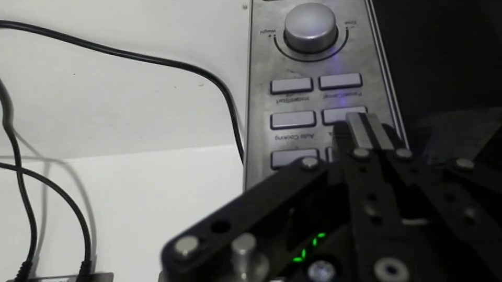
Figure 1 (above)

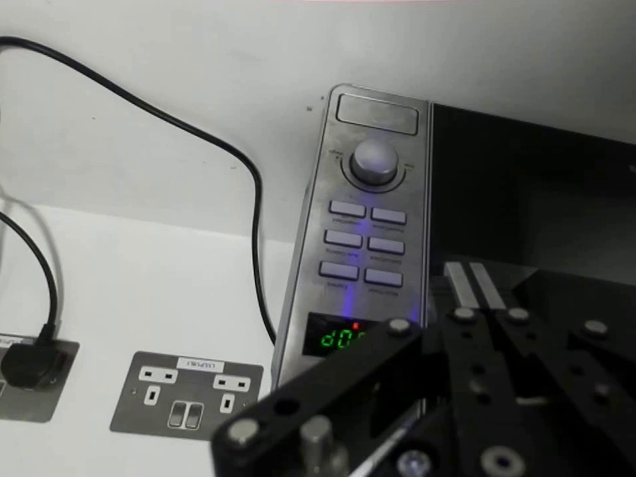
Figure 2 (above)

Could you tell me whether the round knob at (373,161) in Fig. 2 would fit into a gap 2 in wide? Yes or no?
Yes
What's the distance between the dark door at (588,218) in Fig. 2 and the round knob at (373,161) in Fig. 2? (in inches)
Straight line: 6.4 in.
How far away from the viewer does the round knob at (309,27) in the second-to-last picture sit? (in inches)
The depth is 8.1 in.
